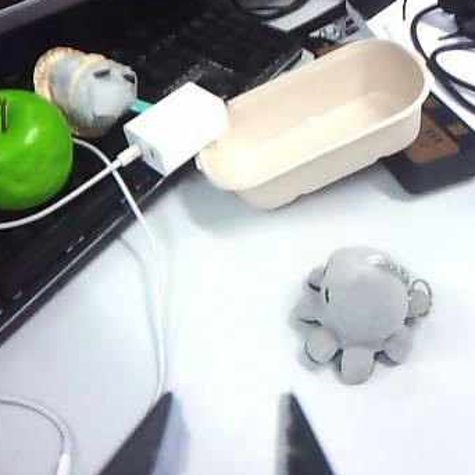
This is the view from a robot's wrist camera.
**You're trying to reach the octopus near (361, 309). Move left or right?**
Right.

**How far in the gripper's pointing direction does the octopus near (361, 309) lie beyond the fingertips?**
Roughly 22.6 centimeters.

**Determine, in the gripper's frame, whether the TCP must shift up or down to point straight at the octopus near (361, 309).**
Down.

